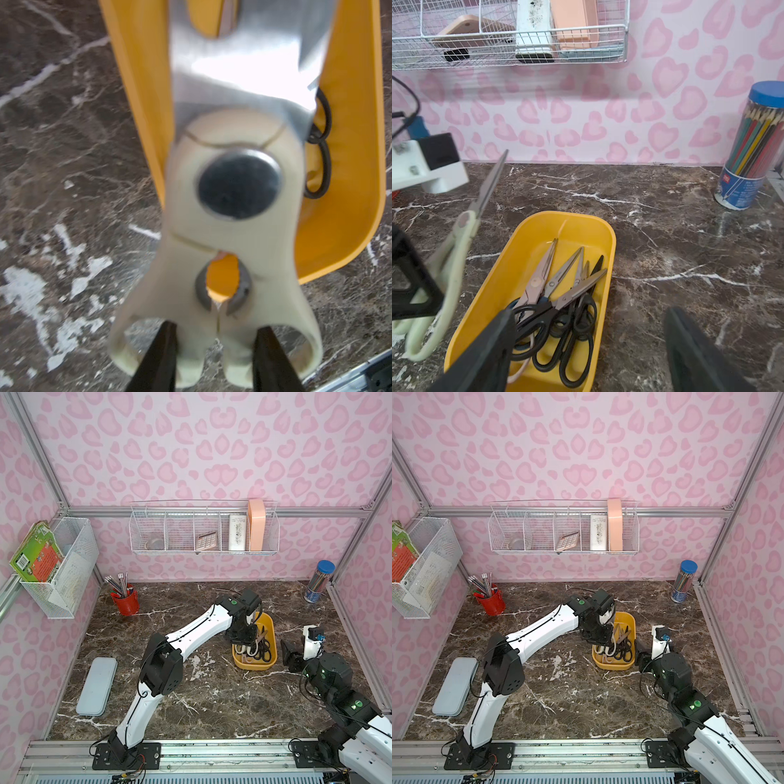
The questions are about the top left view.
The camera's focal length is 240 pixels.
Tell me how far into the scene point x=83, y=333 sits, measured from the camera.

around 23.3cm

At what distance from the camera does point x=62, y=164 appear?

around 20.0cm

Looking at this photo, what's the depth of point x=81, y=73?

around 18.8cm

please estimate depth for point x=366, y=68

around 15.5cm

Can you tell how far point x=366, y=312 is from the camera?

around 28.2cm

Compare the depth of point x=355, y=13 and point x=38, y=86. Which is farther?

point x=38, y=86

What's the spatial distance between point x=38, y=86 and point x=62, y=164?

around 5.5cm

